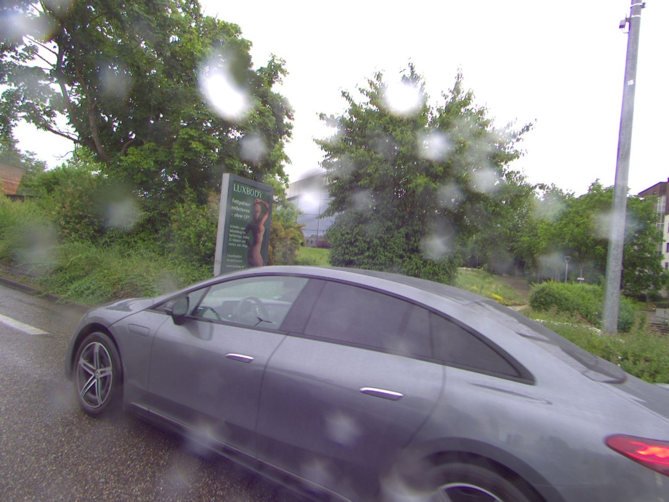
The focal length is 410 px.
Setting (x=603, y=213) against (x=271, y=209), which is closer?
(x=271, y=209)

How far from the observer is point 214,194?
10.8 meters

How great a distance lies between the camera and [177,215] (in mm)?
9984

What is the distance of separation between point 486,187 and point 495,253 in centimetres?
7274

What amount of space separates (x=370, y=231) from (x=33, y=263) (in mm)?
7686

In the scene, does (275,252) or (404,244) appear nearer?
(404,244)

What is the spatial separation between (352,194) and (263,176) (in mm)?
7949

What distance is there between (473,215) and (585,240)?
116 ft

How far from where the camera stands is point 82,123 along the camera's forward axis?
12.3 m

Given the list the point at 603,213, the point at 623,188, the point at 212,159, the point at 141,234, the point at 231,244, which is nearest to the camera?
the point at 623,188

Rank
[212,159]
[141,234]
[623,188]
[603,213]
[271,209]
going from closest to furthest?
[623,188] < [271,209] < [212,159] < [141,234] < [603,213]

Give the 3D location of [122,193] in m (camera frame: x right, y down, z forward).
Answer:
(-5.69, -1.47, 11.01)

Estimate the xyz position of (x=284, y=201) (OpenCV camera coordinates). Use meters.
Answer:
(-2.89, -2.79, 24.04)

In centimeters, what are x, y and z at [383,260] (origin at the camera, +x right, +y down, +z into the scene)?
(86, 17, 719)

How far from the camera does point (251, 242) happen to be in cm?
877

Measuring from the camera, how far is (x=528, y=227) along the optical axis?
62.1m

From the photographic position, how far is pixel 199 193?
11.4 metres

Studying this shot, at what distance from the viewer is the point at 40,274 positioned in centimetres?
1022

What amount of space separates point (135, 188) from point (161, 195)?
0.79 metres

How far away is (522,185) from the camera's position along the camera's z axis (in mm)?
7260

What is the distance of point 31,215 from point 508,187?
1854 cm

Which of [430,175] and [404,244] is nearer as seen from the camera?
[430,175]

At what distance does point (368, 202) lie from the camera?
7.55m
